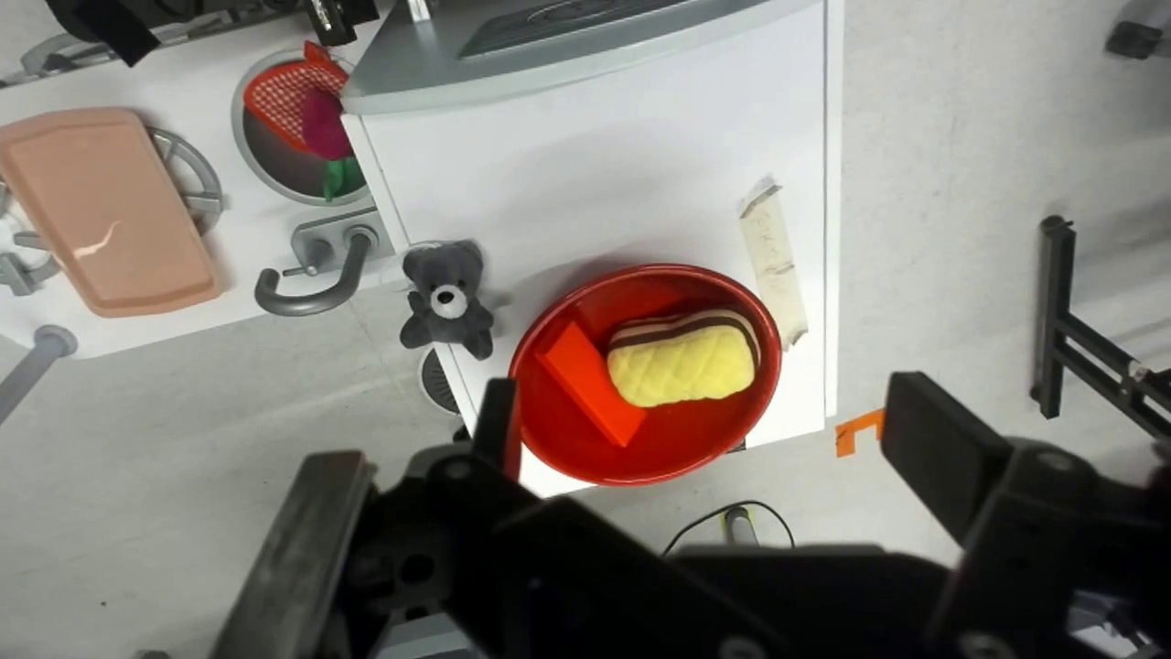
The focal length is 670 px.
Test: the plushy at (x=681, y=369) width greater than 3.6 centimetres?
Yes.
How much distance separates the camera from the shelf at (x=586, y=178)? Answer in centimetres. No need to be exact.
37
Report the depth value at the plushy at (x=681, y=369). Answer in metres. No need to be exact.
0.38
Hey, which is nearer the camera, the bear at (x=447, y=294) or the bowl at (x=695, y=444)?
bear
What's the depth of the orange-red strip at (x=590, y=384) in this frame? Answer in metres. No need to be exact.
0.41
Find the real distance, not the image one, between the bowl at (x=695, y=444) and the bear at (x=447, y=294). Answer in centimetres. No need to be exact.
18
